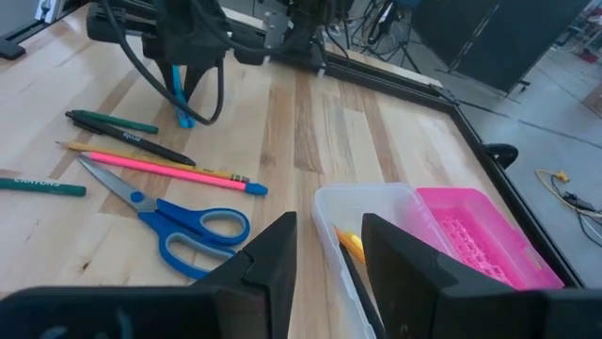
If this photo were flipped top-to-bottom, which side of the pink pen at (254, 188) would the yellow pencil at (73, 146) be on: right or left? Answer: left
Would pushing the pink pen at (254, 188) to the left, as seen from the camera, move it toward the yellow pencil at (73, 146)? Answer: yes
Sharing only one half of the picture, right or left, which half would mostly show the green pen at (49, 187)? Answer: left
